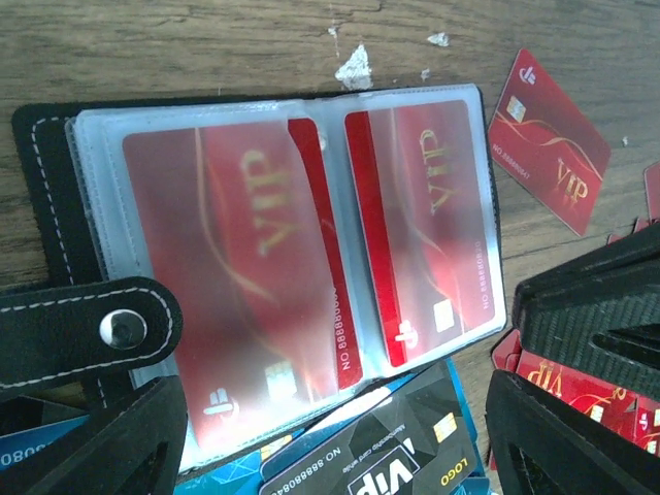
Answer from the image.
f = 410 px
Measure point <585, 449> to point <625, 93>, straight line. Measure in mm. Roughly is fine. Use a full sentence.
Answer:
The segment joining point <585, 449> and point <625, 93> has a length of 236 mm.
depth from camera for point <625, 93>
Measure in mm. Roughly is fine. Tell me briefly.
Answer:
The distance from the camera to point <625, 93> is 222 mm.
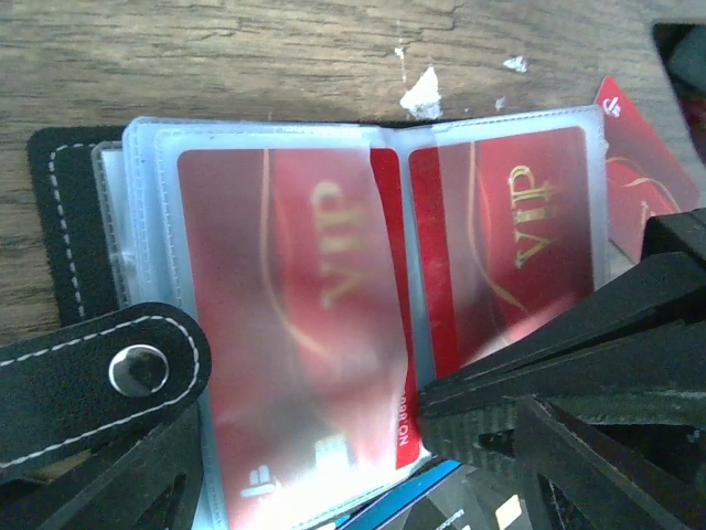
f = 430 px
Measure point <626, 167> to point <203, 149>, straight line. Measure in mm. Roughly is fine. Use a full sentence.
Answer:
The segment joining point <626, 167> and point <203, 149> has a length of 169 mm.
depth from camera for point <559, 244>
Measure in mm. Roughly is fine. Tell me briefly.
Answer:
The distance from the camera to point <559, 244> is 133 mm.
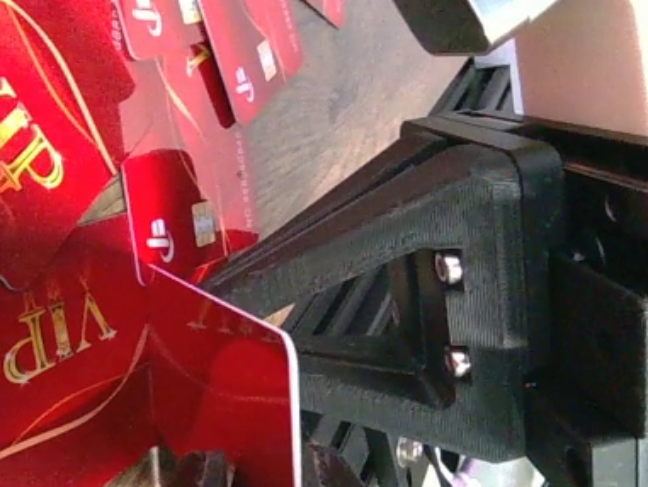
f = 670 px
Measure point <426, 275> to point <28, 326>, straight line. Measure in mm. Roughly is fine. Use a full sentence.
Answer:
The segment joining point <426, 275> and point <28, 326> has a length of 82 mm.
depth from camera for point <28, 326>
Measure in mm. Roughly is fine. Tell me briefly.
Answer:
The distance from the camera to point <28, 326> is 117 mm.
